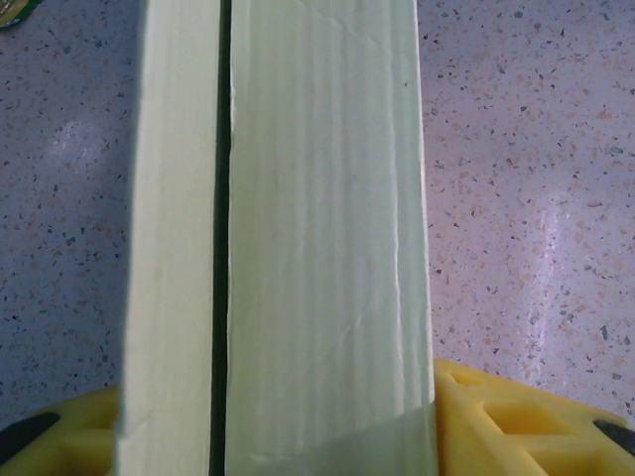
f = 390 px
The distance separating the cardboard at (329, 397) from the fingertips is 0.025 meters.
